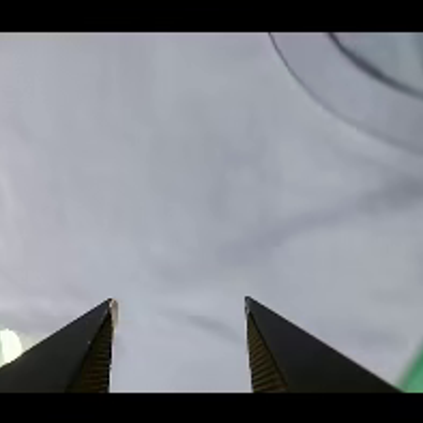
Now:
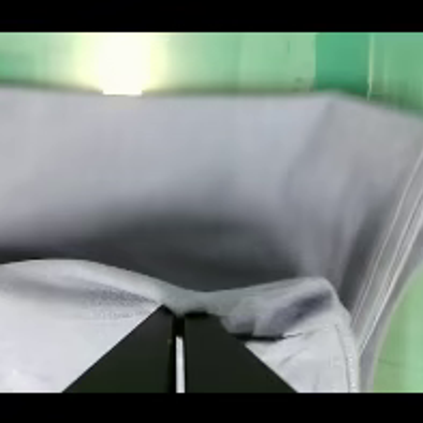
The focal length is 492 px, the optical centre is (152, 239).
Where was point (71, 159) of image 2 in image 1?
out of view
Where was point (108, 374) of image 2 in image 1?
on the gripper
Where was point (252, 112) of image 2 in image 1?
out of view
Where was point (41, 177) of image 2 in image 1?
out of view
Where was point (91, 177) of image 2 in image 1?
out of view
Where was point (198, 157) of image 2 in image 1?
out of view
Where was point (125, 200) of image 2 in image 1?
out of view
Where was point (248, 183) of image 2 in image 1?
out of view
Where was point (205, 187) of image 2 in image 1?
out of view
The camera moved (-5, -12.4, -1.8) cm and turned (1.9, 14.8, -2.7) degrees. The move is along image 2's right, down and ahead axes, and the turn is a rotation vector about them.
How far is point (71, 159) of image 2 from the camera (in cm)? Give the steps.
In image 1: out of view, so can't triangulate
Depth by eye ≈ 22.1 cm
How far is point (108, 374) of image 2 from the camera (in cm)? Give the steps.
In image 1: it moves with the camera, so can't triangulate
Depth by eye ≈ 11.1 cm
